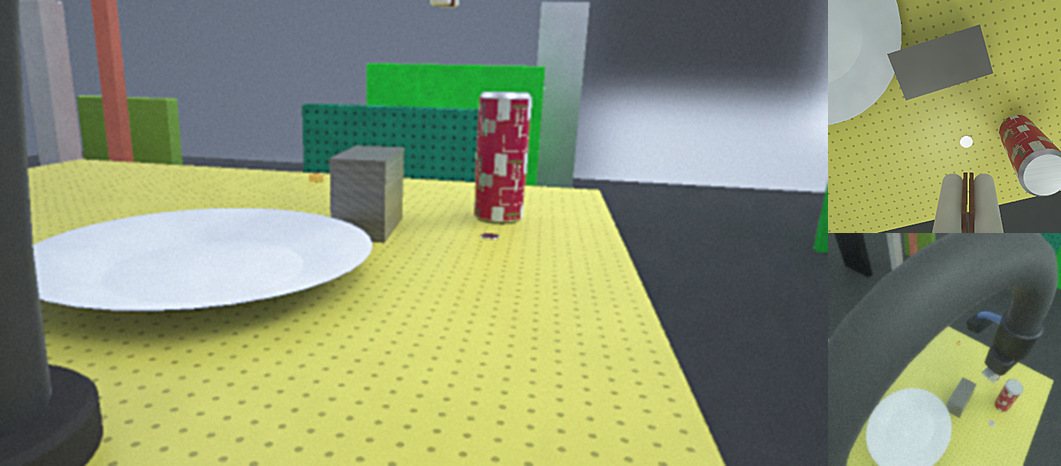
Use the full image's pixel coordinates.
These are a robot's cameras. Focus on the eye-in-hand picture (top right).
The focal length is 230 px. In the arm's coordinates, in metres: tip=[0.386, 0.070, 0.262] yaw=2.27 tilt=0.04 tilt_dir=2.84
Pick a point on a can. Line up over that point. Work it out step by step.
Can: pixel (1034, 157)
Going straight down, the gripper lands at: (964, 106)
Error right in the picture ≈ 0.065 m
Error up in the picture ≈ -0.018 m
Picture right, in the arm's axes = (cos(yaw), sin(yaw)) = (cos(2.27), sin(2.27)) = (-0.644, 0.765)
Picture up, in the arm's axes = (-sin(yaw), cos(yaw)) = (-0.765, -0.644)
Move = error right · picture right + error up · picture up = 0.065 · (-0.644, 0.765) + (-0.018) · (-0.765, -0.644) = (-0.028, 0.061) m
New position = tip + move = (0.386, 0.070) + (-0.028, 0.061) = (0.358, 0.131) m
Length of the move = √((-0.028)² + 0.061²) = 0.067 m
Lined up before moving (within 0.02 m)? 0.067 ≥ 0.02, so no
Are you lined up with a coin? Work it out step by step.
Coin: pixel (966, 141)
Going straight down, the gripper lands at: (964, 106)
Error right in the picture ≈ 0.003 m
Error up in the picture ≈ -0.054 m
Picture right, in the arm's axes = (cos(yaw), sin(yaw)) = (cos(2.27), sin(2.27)) = (-0.644, 0.765)
Picture up, in the arm's axes = (-sin(yaw), cos(yaw)) = (-0.765, -0.644)
Move = error right · picture right + error up · picture up = 0.003 · (-0.644, 0.765) + (-0.054) · (-0.765, -0.644) = (0.039, 0.037) m
New position = tip + move = (0.386, 0.070) + (0.039, 0.037) = (0.425, 0.107) m
Length of the move = √(0.039² + 0.037²) = 0.054 m
Lined up (within 0.02 m)? 0.054 ≥ 0.02, so no
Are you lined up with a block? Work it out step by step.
Block: pixel (941, 62)
Going straight down, the gripper lands at: (964, 106)
Error right in the picture ≈ -0.025 m
Error up in the picture ≈ 0.065 m
Picture right, in the arm's axes = (cos(yaw), sin(yaw)) = (cos(2.27), sin(2.27)) = (-0.644, 0.765)
Picture up, in the arm's axes = (-sin(yaw), cos(yaw)) = (-0.765, -0.644)
Move = error right · picture right + error up · picture up = -0.025 · (-0.644, 0.765) + 0.065 · (-0.765, -0.644) = (-0.034, -0.061) m
New position = tip + move = (0.386, 0.070) + (-0.034, -0.061) = (0.352, 0.009) m
Length of the move = √((-0.034)² + (-0.061)²) = 0.070 m
Lined up (within 0.02 m)? 0.070 ≥ 0.02, so no
